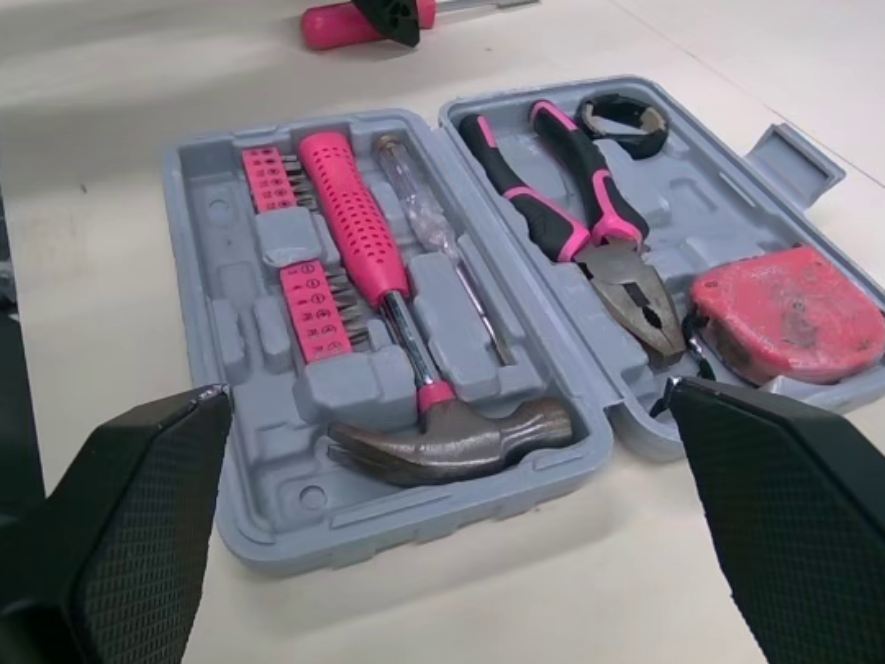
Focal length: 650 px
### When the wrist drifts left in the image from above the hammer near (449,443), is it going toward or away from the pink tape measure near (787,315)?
Away from.

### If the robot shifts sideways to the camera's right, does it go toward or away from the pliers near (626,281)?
Toward.

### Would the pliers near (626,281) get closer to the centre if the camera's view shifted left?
No.

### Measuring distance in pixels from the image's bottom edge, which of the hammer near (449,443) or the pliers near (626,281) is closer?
The hammer.

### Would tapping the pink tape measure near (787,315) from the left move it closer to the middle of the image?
No.

